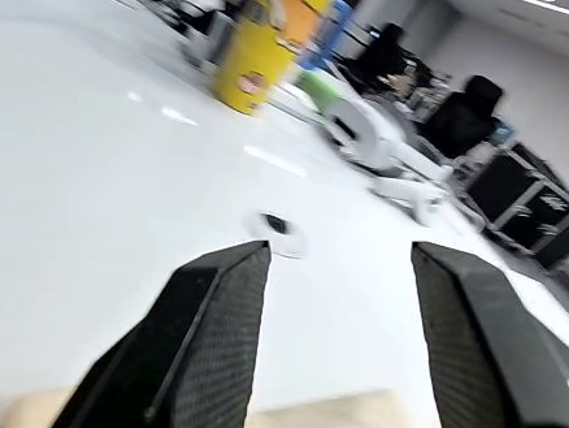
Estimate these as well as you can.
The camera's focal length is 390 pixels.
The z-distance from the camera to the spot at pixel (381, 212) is 541 mm.
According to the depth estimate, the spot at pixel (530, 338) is 55 mm from the camera.
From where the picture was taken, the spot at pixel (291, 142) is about 569 mm away.
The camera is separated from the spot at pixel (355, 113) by 647 mm.
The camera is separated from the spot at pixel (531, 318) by 58 mm.
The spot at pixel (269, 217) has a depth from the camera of 352 mm.
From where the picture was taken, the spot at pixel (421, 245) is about 87 mm away.
